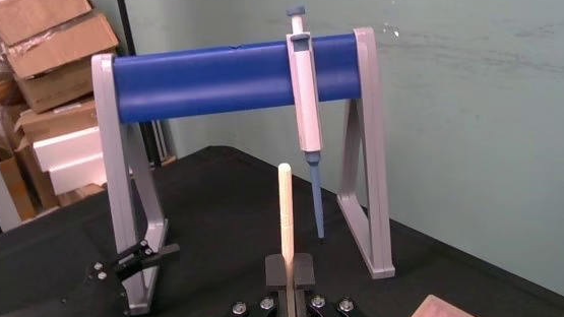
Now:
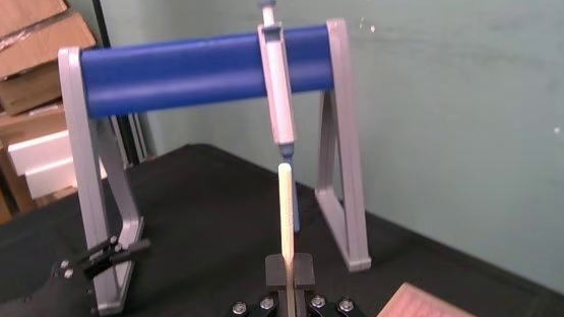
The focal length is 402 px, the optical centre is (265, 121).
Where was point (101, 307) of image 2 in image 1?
[130, 308]
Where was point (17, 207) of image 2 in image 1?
[41, 203]
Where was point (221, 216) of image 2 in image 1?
[243, 220]
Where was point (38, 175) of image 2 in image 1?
[61, 172]
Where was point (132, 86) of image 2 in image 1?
[162, 93]
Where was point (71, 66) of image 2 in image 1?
[104, 72]
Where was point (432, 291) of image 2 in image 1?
[457, 302]
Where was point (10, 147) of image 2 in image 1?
[35, 144]
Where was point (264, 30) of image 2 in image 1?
[293, 39]
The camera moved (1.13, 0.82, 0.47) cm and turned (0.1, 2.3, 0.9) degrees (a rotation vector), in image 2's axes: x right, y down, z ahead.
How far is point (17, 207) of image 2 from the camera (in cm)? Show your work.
Same point in image 1: (41, 203)
Lens distortion: small
Corrected for the turn = (41, 203) rotated by (-0.1, -2.3, -0.9) degrees = (21, 209)
Parallax in x = 21 - 17 = 4 px, too small to triangulate
Estimated depth ≈ 191.6 cm
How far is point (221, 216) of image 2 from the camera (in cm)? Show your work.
Same point in image 1: (243, 220)
Lens distortion: small
Corrected for the turn = (243, 220) rotated by (-0.1, -2.3, -0.9) degrees = (228, 221)
Parallax in x = 228 - 221 = 7 px, too small to triangulate
Estimated depth ≈ 58.5 cm
